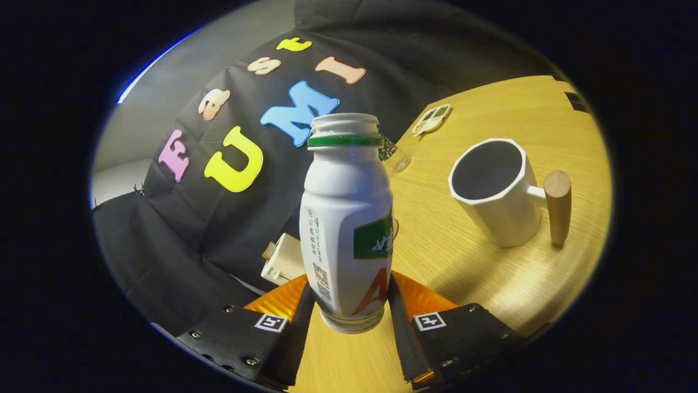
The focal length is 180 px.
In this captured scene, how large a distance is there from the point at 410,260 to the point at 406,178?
284mm

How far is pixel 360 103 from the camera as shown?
77.3 centimetres

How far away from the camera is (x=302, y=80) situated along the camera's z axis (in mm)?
704

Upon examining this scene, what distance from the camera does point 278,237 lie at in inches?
30.32

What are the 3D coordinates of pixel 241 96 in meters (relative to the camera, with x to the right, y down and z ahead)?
(-0.613, -0.669, 0.654)

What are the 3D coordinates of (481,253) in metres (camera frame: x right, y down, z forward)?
(0.175, 0.079, 0.191)

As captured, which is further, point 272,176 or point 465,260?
point 272,176

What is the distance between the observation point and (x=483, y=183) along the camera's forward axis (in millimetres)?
183

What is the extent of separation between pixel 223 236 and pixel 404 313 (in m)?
0.934

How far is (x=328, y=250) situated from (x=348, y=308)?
0.058 meters

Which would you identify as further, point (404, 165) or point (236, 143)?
point (236, 143)

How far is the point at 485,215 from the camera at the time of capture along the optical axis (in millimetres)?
133

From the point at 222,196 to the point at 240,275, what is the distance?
0.485m

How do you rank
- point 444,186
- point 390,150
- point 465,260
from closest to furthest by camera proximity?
point 465,260, point 444,186, point 390,150

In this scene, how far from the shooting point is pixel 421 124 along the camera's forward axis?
641 mm

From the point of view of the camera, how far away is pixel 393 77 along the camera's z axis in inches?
30.26

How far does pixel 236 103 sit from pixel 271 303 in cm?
107.0

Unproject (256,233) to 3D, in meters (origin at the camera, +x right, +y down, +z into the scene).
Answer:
(-0.464, 0.164, 0.746)

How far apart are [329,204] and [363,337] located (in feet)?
0.962

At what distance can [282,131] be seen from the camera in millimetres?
732

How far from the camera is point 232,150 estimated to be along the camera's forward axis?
68.7cm

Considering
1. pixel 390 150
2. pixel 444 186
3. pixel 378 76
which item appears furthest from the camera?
pixel 378 76

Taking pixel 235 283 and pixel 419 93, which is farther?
pixel 419 93
